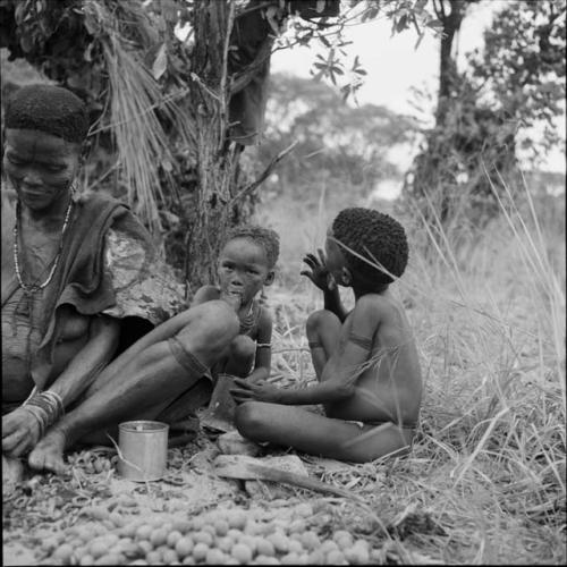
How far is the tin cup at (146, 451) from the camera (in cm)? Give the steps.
Endpoints: (142, 420), (142, 482)
Physical span ≈ 18.7 cm
Span in pixels = 482 − 420 = 62 px
Focal length ≈ 770 px
Distance = focal length × physical span ÷ span in pixels = 770 × 18.7 ÷ 62 = 232.2 cm
